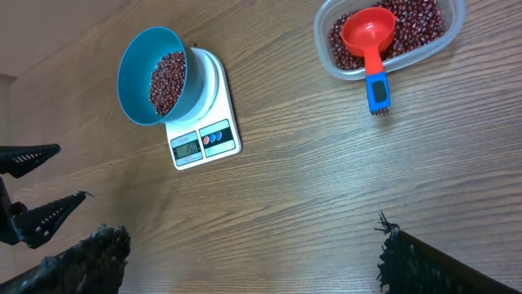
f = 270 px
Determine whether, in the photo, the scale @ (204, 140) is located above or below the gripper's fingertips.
Above.

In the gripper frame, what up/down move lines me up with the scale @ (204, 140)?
Down 123mm.

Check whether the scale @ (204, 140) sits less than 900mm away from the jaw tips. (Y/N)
Y.

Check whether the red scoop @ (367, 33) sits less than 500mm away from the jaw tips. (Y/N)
Y.

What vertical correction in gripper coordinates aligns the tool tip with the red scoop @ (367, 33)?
Up 62mm.

